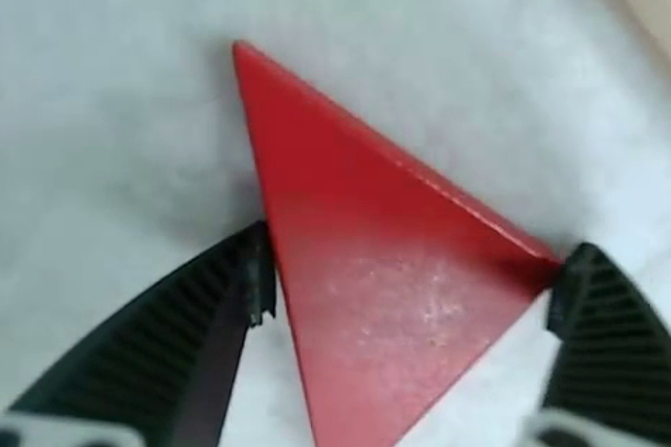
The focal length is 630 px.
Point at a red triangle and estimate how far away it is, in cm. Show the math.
Location: (404, 276)
Endpoints: (279, 266), (503, 218)
Size in the image = √((503 − 279)² + (266 − 218)²) = 229 px
True size ≈ 4.2 cm
Depth = focal length × true size / size in the image = 630 × 4.2 / 229 = 11.6 cm
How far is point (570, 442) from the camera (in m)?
0.074
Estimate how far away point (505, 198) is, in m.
0.116
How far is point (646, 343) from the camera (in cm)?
9.2
